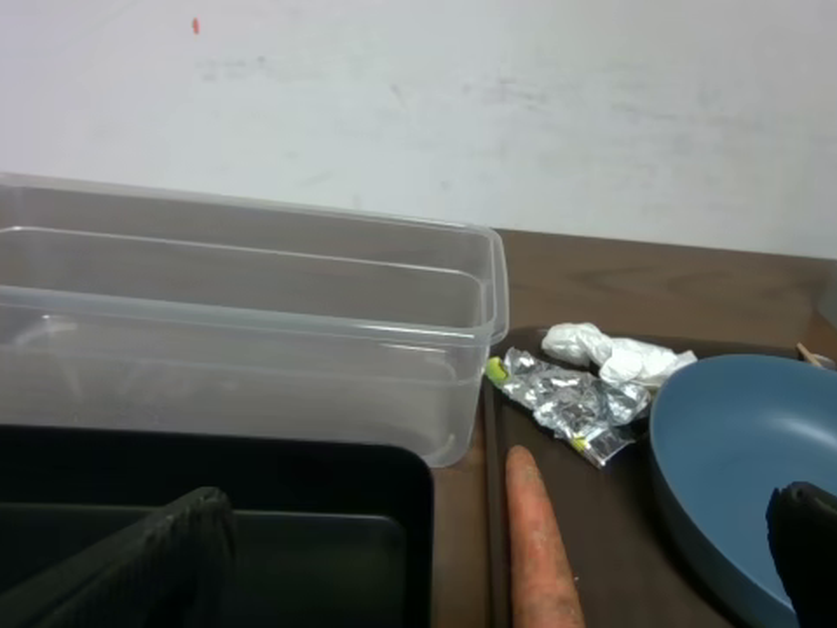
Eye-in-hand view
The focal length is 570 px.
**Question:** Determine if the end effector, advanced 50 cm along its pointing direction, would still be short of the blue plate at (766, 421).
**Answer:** No.

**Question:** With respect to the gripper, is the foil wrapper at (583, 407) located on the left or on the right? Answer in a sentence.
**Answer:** To bring the tool in line with the foil wrapper at (583, 407), nudge it right.

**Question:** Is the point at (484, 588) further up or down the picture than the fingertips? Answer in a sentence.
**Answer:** The point at (484, 588) is further down in the picture.

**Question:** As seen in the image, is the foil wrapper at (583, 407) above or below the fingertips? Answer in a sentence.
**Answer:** The foil wrapper at (583, 407) appears above the fingertips in the image.

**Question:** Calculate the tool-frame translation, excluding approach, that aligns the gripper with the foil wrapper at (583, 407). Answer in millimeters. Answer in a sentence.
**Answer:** It's 49 mm to the right and 133 mm down in the gripper's frame.

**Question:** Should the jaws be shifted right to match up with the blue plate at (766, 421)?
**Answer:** Yes.

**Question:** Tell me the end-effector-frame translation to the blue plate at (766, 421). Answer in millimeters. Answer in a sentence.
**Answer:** Move the gripper 169 mm to the right, 151 mm down and 228 mm forward.

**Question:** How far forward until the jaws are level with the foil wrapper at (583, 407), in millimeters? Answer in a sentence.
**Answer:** Only counting the approach direction, the foil wrapper at (583, 407) is forward of the fingertip plane by 219 mm.

